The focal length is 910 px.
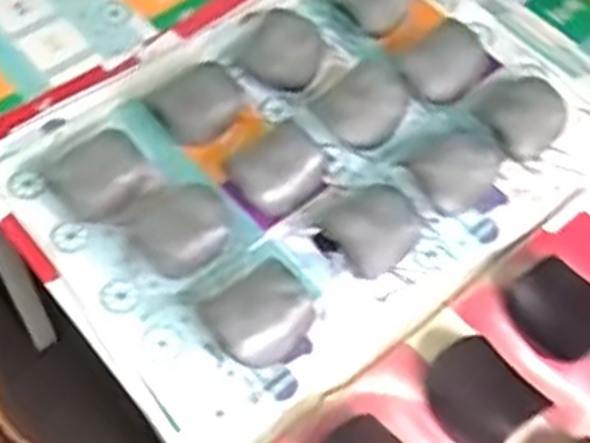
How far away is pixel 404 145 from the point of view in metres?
0.974

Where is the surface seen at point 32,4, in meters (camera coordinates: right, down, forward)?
(-0.313, -0.259, 1.087)

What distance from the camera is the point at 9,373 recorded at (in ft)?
5.306

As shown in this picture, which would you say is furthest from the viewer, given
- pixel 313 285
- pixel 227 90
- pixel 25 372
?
pixel 25 372

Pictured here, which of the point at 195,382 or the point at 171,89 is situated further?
the point at 171,89

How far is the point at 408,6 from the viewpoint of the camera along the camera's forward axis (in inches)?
41.79

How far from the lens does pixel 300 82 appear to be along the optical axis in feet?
3.344

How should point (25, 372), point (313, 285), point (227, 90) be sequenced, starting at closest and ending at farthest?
point (313, 285), point (227, 90), point (25, 372)

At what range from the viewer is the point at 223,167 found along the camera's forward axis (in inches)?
36.97

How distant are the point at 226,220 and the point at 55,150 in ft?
0.659

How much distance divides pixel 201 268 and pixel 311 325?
0.120m

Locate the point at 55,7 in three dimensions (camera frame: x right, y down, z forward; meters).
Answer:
(-0.285, -0.254, 1.081)

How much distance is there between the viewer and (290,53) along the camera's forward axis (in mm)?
1008

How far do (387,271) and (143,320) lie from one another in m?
0.236

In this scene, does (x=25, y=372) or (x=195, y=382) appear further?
(x=25, y=372)

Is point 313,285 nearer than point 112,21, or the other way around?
point 313,285

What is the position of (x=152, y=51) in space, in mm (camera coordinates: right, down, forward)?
(-165, -196, 1051)

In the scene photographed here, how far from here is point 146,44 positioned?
1.058 m

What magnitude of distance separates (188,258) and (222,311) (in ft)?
0.252

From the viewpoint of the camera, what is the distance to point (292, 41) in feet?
3.304

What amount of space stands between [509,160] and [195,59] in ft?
1.203

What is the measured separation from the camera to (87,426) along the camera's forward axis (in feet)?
5.357

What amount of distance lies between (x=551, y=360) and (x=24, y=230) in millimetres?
519
